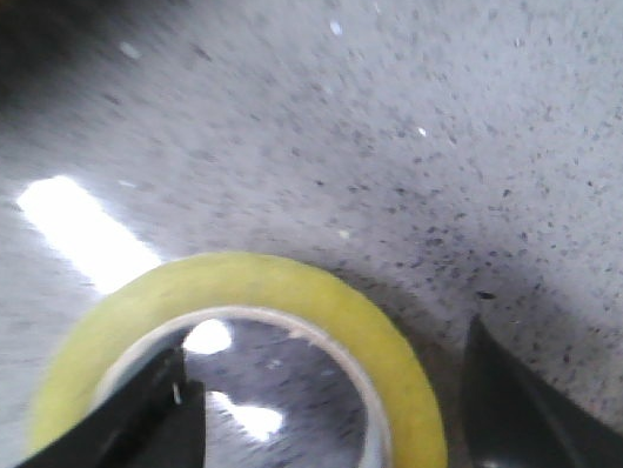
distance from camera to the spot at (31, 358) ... 8.0 in
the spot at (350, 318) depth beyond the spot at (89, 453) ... 3.2 in
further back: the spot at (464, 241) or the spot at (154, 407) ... The spot at (464, 241)
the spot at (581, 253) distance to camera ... 8.1 in
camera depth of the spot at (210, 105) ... 8.2 in
